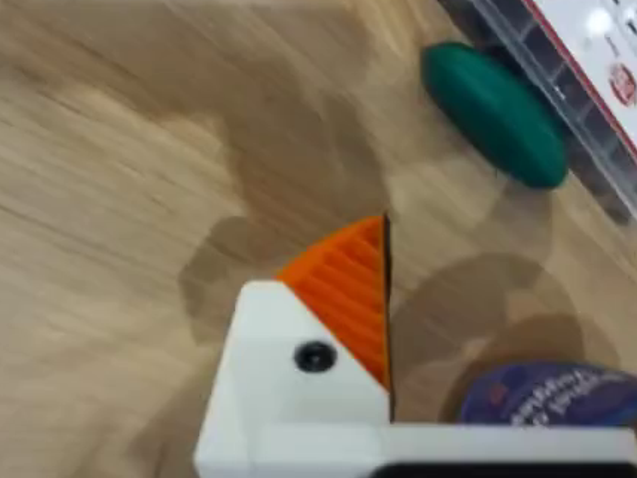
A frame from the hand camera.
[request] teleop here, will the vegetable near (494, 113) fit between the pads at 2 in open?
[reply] yep
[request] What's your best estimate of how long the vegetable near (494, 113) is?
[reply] 9.1 cm
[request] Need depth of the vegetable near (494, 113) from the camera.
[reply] 24.0 cm
